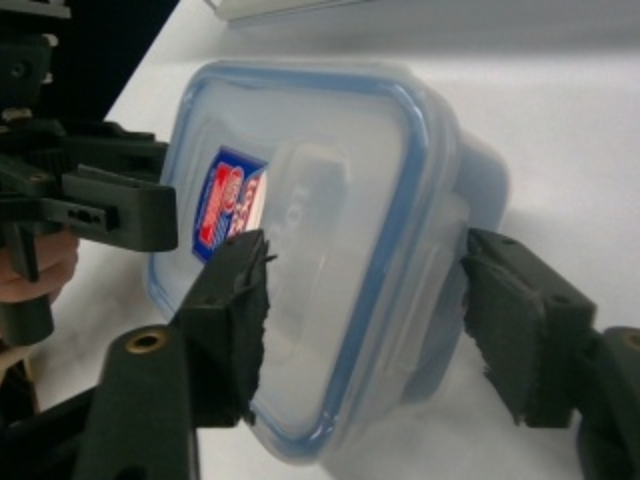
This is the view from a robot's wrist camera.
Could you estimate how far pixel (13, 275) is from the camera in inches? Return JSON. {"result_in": 8.1}
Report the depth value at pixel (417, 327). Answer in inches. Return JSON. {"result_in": 3.7}
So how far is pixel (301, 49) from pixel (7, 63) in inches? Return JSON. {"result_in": 6.0}
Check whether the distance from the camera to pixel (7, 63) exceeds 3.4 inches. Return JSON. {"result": true}
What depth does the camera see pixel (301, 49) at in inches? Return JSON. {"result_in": 10.5}
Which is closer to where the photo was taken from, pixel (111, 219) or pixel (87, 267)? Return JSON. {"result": "pixel (111, 219)"}
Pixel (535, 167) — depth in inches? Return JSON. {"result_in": 5.5}
